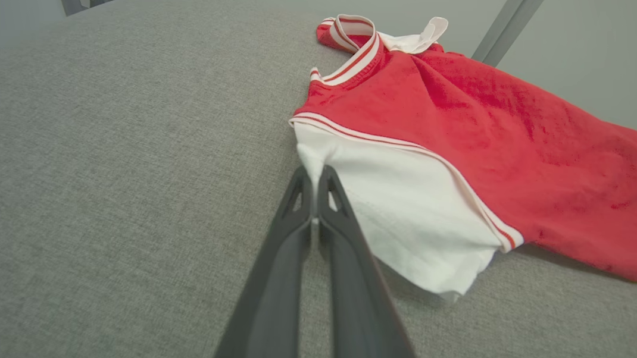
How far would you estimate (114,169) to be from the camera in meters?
0.162

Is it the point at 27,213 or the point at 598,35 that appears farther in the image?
the point at 598,35

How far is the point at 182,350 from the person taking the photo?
0.419 feet

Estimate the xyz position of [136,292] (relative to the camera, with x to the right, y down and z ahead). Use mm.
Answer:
(-85, 54, 134)

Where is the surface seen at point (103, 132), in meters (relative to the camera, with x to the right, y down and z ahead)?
(-0.136, -0.029, 0.174)

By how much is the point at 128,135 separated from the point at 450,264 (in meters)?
0.204

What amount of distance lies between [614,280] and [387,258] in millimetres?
178

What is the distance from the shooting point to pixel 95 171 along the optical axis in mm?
158

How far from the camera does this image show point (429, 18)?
656mm

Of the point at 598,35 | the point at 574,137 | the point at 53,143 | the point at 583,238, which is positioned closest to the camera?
the point at 53,143

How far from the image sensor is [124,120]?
18.4 centimetres

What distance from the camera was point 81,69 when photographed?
206 millimetres

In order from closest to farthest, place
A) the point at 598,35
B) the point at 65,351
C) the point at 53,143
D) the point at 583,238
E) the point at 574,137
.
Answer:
the point at 65,351 → the point at 53,143 → the point at 583,238 → the point at 574,137 → the point at 598,35

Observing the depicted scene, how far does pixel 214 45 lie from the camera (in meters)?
0.266

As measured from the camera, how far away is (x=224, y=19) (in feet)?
1.019

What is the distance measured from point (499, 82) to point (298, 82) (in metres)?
0.196

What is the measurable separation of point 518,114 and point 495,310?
0.626 ft

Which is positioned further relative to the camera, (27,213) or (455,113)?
(455,113)

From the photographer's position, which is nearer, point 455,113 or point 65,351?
point 65,351

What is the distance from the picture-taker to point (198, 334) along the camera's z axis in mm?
132

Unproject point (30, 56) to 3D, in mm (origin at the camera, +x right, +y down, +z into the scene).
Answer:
(-231, -97, 206)

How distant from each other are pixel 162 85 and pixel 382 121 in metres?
0.170

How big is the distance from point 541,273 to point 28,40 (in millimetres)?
436
